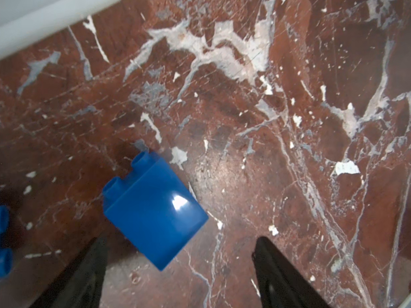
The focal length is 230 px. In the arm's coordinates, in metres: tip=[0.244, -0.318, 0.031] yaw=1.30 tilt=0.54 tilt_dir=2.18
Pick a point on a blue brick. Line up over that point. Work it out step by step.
Blue brick: at (155, 210)
Going straight down, the gripper lands at: (172, 241)
Offset right in the image: about -0.008 m
Offset up in the image: about 0.014 m
Image right, in the arm's axes = (cos(yaw), sin(yaw)) = (cos(1.30), sin(1.30)) = (0.267, 0.964)
Image up, in the arm's axes = (-sin(yaw), cos(yaw)) = (-0.964, 0.267)
Move = offset right * image right + offset up * image up = -0.008 * (0.267, 0.964) + 0.014 * (-0.964, 0.267) = (-0.016, -0.004) m
Goal = tip + move = (0.244, -0.318) + (-0.016, -0.004) = (0.228, -0.322) m
Length of the move = sqrt((-0.016)^2 + (-0.004)^2) = 0.016 m
Already lined up (within 0.02 m)? 0.016 < 0.02, so yes
